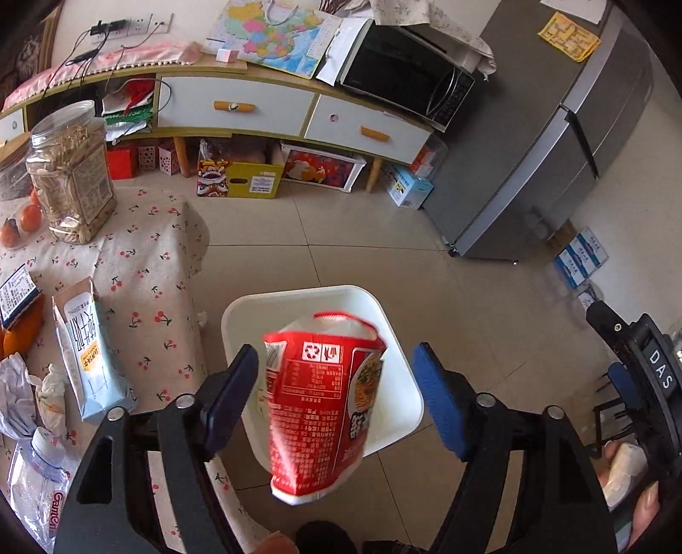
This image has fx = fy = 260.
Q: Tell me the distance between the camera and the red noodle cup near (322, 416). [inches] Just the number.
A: 4
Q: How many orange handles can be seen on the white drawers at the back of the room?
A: There are two orange handles on the drawers.
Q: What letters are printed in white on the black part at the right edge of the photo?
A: DAS
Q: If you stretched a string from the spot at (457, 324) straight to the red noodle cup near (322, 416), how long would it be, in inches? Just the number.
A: 36
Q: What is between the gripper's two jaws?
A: A red paper cup with printed labels is between the jaws.
